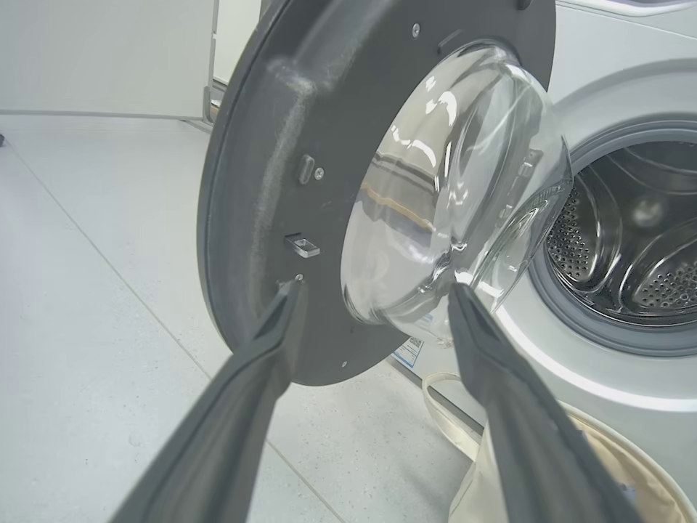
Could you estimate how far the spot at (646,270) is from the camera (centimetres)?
45.6 centimetres

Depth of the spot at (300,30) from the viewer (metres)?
0.169 metres

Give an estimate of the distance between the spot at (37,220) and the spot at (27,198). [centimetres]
15.6 centimetres

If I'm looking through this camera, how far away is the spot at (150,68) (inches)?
65.4 inches

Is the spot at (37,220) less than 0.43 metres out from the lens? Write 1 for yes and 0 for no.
0

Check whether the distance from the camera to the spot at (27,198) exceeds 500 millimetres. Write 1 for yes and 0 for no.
1

